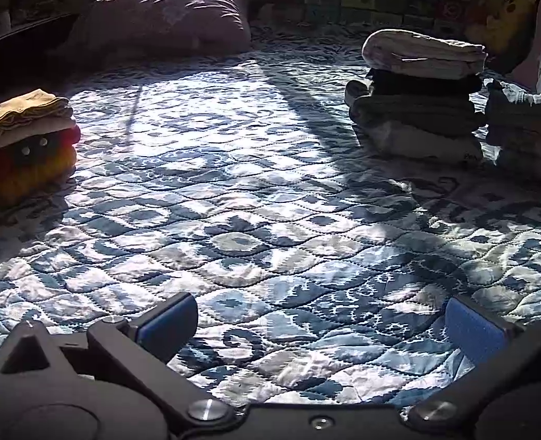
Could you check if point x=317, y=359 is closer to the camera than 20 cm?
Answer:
no
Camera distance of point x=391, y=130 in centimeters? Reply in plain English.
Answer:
Point x=391, y=130 has a depth from the camera of 62.5 cm.
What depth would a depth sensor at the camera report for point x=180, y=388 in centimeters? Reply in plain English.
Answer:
The photo places point x=180, y=388 at a depth of 7.0 cm.
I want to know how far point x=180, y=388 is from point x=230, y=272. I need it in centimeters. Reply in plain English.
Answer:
Measured point to point, point x=180, y=388 and point x=230, y=272 are 34.8 cm apart.
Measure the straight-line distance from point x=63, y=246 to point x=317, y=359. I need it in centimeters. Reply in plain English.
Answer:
Point x=317, y=359 lies at a distance from point x=63, y=246 of about 34.0 cm.
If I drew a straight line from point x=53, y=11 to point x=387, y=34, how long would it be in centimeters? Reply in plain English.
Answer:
The real-world distance between point x=53, y=11 and point x=387, y=34 is approximately 171.9 cm.
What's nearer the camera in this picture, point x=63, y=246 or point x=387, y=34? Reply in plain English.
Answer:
Comparing point x=63, y=246 with point x=387, y=34, the nearer to the camera is point x=63, y=246.
